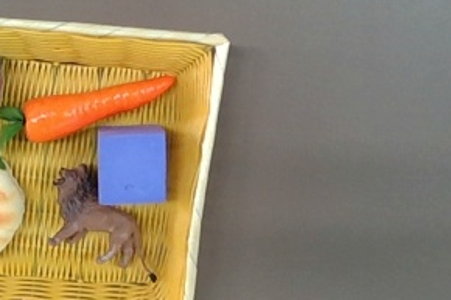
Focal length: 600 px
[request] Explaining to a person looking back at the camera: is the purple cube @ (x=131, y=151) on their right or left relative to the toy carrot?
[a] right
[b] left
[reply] [b] left
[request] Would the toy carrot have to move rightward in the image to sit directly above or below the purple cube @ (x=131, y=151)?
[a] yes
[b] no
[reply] [a] yes
